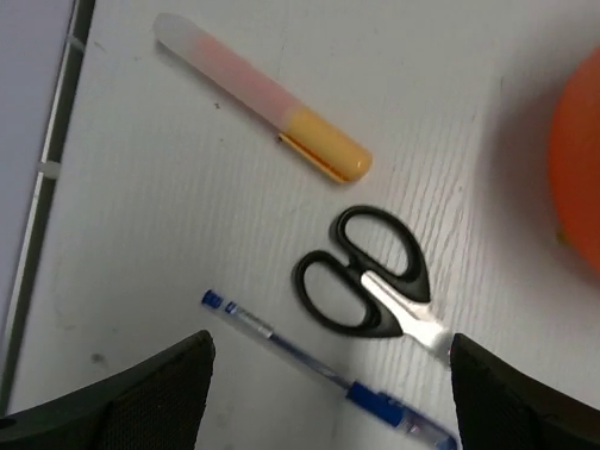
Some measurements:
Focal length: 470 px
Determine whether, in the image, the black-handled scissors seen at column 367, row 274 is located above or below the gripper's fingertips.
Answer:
above
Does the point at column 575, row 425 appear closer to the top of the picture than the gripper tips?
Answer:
no
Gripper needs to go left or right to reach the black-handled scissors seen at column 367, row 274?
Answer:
right
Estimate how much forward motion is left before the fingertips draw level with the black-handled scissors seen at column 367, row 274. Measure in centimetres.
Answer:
7.1 cm
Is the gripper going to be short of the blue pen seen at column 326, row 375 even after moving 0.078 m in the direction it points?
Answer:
no
